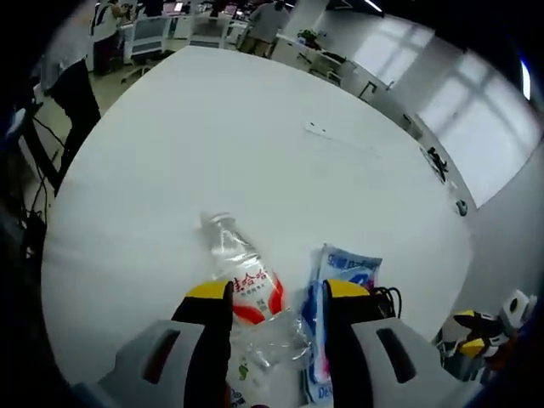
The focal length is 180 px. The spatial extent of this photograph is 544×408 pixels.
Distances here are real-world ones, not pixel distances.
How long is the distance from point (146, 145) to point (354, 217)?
0.367 m

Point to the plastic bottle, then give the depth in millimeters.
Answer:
(246, 285), 131 millimeters

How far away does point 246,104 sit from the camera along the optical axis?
355mm

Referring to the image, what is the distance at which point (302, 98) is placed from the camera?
494 millimetres

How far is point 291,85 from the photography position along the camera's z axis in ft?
1.738

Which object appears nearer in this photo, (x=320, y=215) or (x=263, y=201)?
(x=263, y=201)

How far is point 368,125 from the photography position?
2.070 ft

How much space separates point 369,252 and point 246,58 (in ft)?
2.653

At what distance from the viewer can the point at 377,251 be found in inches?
11.07

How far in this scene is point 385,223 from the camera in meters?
0.330

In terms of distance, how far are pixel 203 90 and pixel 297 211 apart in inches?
13.74

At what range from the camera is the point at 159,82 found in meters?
0.302

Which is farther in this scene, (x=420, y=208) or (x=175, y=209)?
(x=420, y=208)

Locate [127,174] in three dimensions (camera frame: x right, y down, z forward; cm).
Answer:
(-20.4, -3.8, 17.9)

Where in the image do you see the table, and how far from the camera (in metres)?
(255, 144), 0.295 metres

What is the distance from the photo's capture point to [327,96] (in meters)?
0.614

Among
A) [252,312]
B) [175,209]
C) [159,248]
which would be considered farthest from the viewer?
[175,209]

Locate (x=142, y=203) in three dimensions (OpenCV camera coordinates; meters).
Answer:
(-0.164, 0.001, 0.173)

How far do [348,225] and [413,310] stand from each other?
25.3 cm
